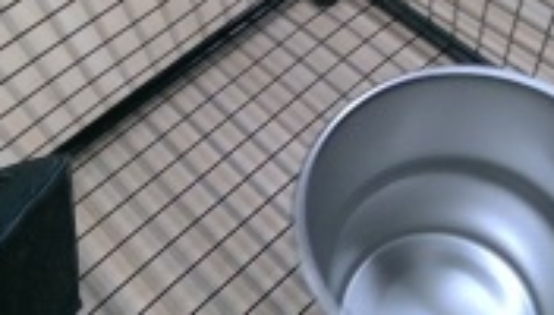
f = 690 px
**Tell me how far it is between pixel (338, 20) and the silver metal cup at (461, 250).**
I get 12.7 cm.

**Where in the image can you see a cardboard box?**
I don't see the cardboard box anywhere in the frame.

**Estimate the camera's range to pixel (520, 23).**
That's 28.5 cm.

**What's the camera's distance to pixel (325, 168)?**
Maybe 17.0 cm.

